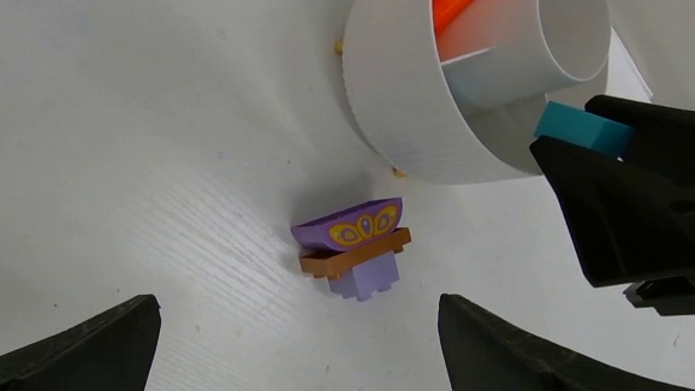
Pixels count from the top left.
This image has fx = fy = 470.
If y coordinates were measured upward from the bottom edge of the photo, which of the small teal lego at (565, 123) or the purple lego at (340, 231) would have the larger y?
the small teal lego
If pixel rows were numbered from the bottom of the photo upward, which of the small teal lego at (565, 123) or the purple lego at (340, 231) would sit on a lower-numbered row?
the purple lego
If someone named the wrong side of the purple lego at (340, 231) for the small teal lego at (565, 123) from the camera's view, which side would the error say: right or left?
left
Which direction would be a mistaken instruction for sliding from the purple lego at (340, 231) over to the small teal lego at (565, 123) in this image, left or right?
left
